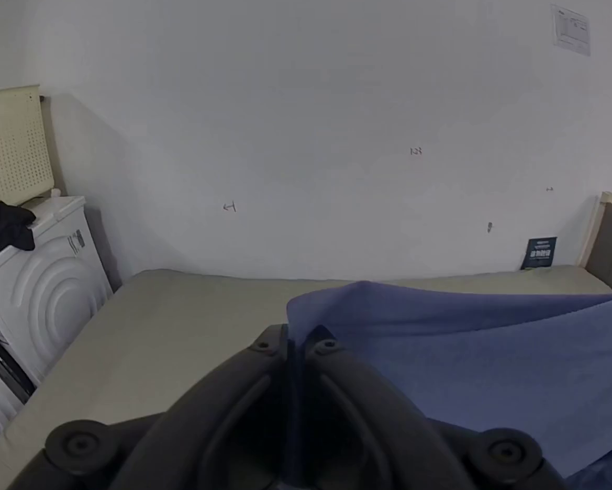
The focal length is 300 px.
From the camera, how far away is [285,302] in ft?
3.243

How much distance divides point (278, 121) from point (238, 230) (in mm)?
423

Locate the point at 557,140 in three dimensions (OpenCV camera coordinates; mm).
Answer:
(961, -355, 814)

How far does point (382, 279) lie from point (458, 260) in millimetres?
315

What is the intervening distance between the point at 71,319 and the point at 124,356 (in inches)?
14.61

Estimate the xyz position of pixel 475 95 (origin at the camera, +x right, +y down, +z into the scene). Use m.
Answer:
(0.560, -0.468, 0.779)

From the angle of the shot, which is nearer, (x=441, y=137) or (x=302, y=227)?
(x=441, y=137)

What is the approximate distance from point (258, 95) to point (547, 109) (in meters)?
1.037

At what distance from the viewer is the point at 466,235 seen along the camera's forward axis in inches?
40.50

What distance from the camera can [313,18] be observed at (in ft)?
2.312

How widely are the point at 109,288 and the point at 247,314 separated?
2.297 ft

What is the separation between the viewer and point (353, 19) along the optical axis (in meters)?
0.698

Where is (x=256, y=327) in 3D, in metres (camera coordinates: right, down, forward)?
(-0.148, 0.254, 0.883)

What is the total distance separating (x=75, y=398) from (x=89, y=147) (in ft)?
3.048

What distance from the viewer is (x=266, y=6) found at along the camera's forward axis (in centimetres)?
69.0

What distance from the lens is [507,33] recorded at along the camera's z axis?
0.655 m

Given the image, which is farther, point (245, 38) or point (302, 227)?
point (302, 227)

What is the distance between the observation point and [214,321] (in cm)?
89.6

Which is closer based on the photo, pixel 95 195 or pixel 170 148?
pixel 170 148

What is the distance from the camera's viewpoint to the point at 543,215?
0.966 m

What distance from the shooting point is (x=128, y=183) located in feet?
3.332
